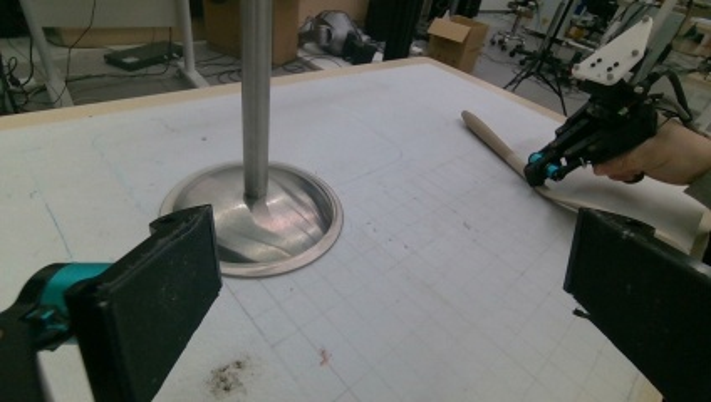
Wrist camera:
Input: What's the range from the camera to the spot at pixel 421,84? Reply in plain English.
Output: Approximately 64.5 centimetres.
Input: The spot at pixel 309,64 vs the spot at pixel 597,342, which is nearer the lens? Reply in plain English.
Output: The spot at pixel 597,342 is closer to the camera.
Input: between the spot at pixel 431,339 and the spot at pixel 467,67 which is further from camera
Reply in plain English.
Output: The spot at pixel 467,67 is farther.
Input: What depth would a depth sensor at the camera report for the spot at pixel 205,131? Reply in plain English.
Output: Somewhere near 40.0 centimetres.
